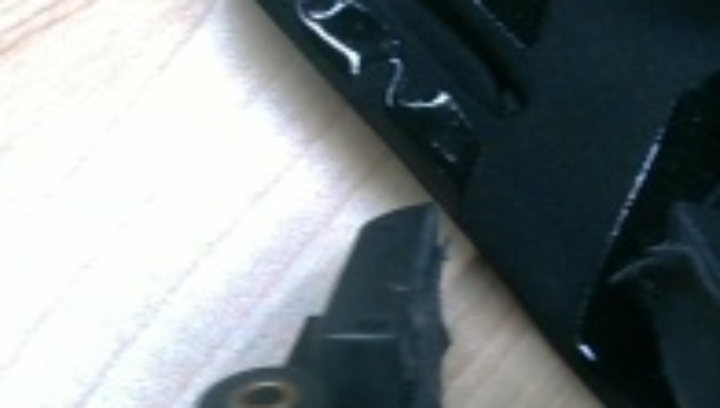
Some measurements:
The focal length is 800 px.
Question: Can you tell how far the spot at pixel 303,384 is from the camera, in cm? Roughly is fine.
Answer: about 7 centimeters

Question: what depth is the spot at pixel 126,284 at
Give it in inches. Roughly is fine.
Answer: about 4 inches

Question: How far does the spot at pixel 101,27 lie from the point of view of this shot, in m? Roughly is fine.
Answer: about 0.13 meters

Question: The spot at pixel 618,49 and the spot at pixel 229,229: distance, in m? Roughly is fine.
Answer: about 0.06 meters

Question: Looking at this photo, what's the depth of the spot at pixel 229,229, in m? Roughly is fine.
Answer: about 0.12 meters

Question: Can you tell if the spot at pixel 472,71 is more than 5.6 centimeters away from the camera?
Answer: yes

